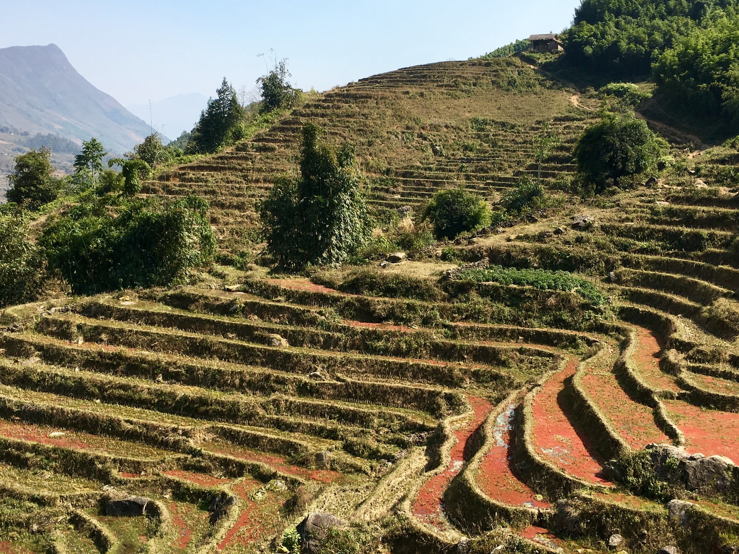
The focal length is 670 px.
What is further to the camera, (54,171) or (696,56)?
(54,171)

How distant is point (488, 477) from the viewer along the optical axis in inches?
539

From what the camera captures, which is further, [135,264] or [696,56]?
[696,56]

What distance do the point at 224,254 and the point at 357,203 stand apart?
9516 millimetres

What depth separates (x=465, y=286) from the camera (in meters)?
23.9

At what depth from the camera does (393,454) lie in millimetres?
16765

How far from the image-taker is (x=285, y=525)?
1426 cm

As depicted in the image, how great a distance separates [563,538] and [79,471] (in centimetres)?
1270

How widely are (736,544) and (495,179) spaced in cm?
3633

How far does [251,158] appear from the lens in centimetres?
5041

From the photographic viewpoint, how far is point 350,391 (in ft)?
63.5

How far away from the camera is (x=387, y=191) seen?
46.0 m

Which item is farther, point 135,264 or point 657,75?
point 657,75

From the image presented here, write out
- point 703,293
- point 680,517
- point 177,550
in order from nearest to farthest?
point 680,517 → point 177,550 → point 703,293

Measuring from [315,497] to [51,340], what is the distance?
13.3 m

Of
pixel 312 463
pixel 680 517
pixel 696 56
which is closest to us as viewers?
pixel 680 517

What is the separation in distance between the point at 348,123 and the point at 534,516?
47419 millimetres

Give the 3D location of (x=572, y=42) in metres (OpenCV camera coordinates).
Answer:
(20.89, -24.15, 69.74)

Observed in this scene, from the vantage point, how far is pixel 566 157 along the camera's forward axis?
148 feet

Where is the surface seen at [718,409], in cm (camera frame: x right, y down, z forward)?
(810, 308, 1547)

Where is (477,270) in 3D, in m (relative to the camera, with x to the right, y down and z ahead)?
(4.02, -0.25, 24.96)

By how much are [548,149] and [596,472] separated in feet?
124

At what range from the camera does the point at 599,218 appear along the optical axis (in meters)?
28.1
